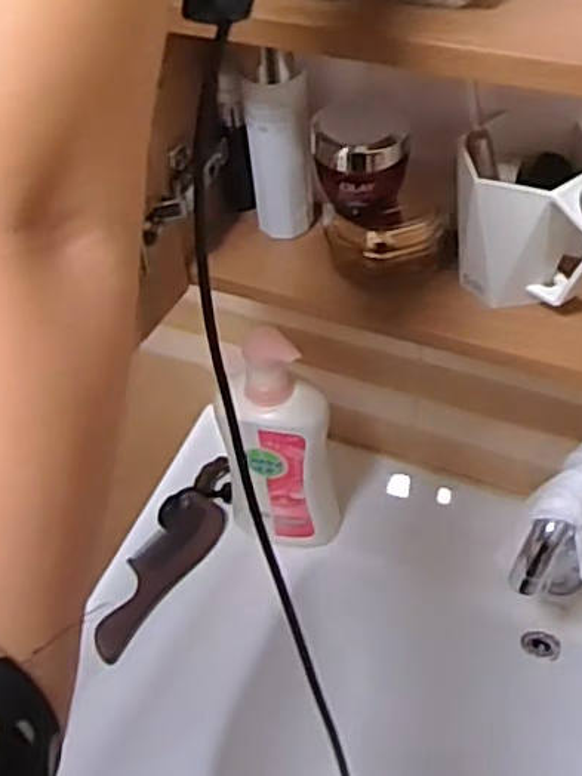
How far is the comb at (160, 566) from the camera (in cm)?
82.6
